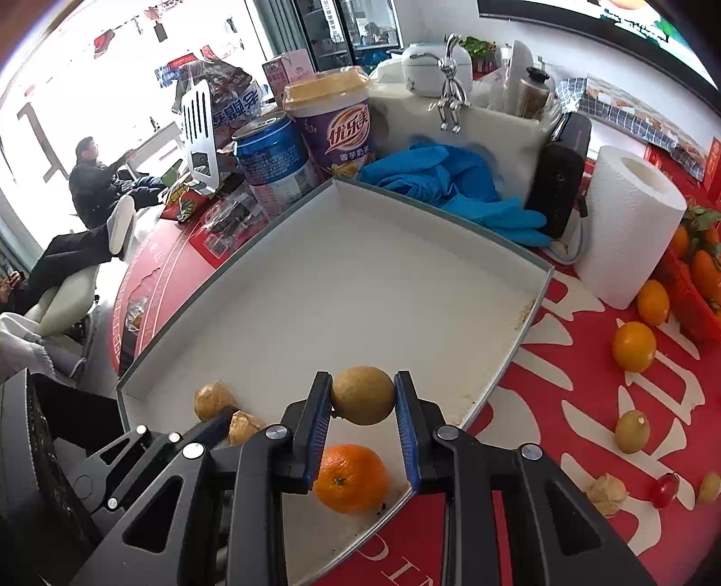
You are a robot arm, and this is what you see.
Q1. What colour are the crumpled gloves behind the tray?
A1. Bright blue

Q2. Compute the depth of the spot at pixel 362,395 in camera coordinates. Give it in mm. Answer in JSON.
A2. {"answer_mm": 105}

Q3. How far is the red cloth at pixel 586,405 located from the white tray at pixel 450,243, in mm? Answer in JSON.
A3. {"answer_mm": 151}

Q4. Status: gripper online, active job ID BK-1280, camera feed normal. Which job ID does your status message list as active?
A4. The active job ID is BK-1280.

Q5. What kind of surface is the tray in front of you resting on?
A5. A table with a red patterned covering

Q6. The white tray at pixel 450,243 vs the red cloth at pixel 586,405, which is nearer the lens? Answer in JSON.
A6. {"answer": "red cloth"}

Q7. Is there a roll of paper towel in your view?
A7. Yes, a roll of paper towel is standing on the right.

Q8. Taking depth into account, what's the distance between the spot at pixel 362,395 and the surface at 480,139, in mm? Answer in JSON.
A8. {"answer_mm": 201}

